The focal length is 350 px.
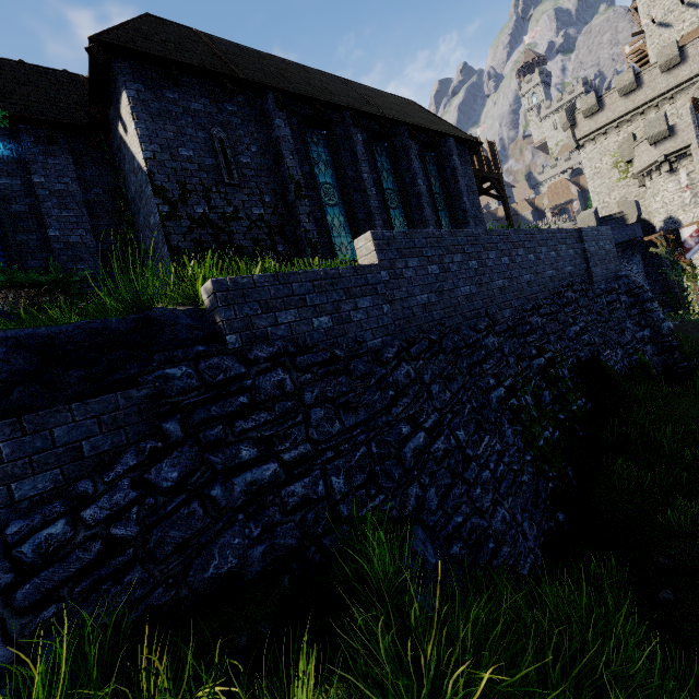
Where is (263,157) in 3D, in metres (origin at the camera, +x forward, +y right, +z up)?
(10.45, -2.56, 5.73)

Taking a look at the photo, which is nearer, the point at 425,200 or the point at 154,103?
the point at 154,103

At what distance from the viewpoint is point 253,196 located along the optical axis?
10.1 meters

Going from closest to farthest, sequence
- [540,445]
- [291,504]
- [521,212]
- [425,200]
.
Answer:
[291,504] → [540,445] → [425,200] → [521,212]

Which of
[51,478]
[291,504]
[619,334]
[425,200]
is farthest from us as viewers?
[425,200]

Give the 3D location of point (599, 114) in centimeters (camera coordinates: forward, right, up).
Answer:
(3478, 2484, 2342)

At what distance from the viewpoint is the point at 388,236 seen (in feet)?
21.4

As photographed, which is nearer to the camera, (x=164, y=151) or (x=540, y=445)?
(x=540, y=445)

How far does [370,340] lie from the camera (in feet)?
19.5

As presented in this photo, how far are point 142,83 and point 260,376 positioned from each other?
9.01m

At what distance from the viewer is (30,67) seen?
36.0ft

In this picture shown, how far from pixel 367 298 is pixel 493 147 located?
75.5 feet

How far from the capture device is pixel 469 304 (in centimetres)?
780

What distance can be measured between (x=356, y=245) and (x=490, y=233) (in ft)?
13.6

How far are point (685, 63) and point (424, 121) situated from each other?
106ft

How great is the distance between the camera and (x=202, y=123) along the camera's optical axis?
945 cm

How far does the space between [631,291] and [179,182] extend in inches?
643

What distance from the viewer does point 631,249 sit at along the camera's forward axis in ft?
102

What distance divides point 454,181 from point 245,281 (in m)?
14.6

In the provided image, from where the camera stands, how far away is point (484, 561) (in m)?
5.69

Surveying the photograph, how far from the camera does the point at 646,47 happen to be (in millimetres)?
41500

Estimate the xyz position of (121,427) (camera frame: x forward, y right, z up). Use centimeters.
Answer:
(370, -241, -83)

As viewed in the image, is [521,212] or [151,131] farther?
[521,212]
